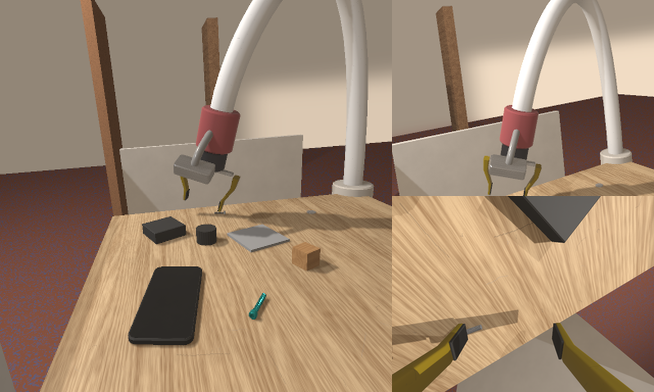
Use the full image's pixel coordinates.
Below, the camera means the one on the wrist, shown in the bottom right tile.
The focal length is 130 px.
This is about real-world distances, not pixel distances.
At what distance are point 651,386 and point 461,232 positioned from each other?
0.494 metres

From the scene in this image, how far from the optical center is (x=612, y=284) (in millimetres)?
153

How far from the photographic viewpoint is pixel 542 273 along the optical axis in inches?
4.72

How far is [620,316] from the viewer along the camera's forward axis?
1.298 metres

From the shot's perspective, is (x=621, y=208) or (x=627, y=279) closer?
(x=621, y=208)

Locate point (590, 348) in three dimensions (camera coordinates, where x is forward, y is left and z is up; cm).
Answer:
(43.1, -23.1, -18.6)

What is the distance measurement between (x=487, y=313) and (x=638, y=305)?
5.651ft

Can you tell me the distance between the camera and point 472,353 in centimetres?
13.6

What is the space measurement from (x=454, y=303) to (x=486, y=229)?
0.217 ft

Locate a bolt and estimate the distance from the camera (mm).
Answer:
(474, 329), 117 mm

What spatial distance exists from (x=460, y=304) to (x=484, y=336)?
44 mm

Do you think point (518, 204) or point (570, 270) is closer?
point (518, 204)

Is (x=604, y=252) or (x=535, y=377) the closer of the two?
(x=604, y=252)

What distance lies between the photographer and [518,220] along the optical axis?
96 millimetres

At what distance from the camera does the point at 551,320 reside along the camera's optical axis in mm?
149

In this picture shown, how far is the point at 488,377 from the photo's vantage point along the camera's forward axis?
50.8 centimetres

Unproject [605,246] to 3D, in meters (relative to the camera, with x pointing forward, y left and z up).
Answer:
(0.127, -0.084, 0.049)

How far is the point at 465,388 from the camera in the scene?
51.6 cm
